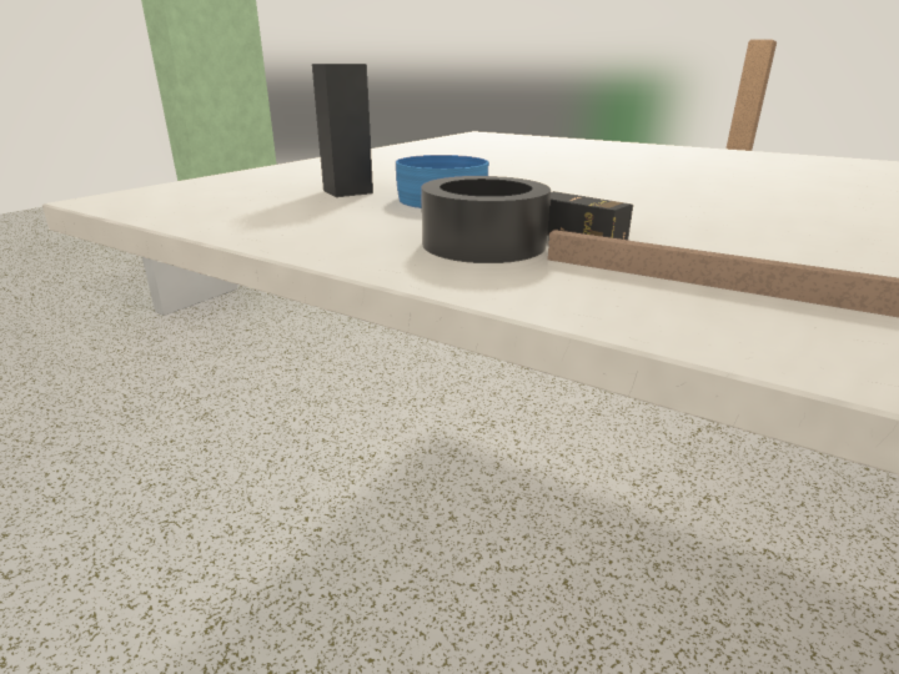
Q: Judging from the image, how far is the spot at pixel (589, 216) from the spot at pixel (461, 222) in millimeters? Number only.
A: 120
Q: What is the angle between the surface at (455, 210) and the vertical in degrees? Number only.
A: 0
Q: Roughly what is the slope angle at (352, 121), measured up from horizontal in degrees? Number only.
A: 90
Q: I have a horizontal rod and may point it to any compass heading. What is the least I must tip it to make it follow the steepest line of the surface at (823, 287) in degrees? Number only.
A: 90
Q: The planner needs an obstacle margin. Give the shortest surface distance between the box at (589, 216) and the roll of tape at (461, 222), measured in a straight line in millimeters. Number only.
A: 9
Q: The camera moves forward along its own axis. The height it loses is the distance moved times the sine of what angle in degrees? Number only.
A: 26
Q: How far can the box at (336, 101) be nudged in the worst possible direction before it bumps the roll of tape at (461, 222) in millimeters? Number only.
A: 187
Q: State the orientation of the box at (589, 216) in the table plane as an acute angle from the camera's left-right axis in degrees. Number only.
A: 43
